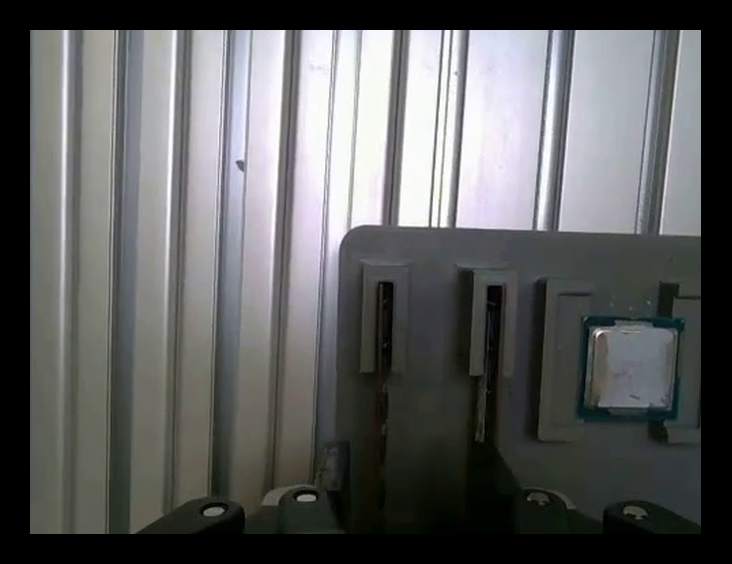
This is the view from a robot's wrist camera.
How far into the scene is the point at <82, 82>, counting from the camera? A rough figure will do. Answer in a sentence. The point at <82, 82> sits about 0.20 m away.
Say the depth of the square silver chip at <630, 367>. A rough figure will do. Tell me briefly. Somewhere near 0.19 m.
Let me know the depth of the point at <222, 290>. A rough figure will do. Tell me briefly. Looks like 0.20 m.
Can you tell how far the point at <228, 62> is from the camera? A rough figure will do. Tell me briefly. 0.20 m, roughly.
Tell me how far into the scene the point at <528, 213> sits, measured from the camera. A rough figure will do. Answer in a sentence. I'd estimate 0.20 m.
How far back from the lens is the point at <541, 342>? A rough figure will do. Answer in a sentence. The camera is 0.19 m from the point at <541, 342>.
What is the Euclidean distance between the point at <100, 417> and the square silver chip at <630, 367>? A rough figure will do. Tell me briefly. Around 0.20 m.
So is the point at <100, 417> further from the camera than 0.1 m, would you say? Yes
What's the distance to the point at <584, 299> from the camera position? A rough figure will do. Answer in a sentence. The depth is 0.19 m.
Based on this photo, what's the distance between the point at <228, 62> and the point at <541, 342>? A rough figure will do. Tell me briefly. Straight line: 0.15 m.
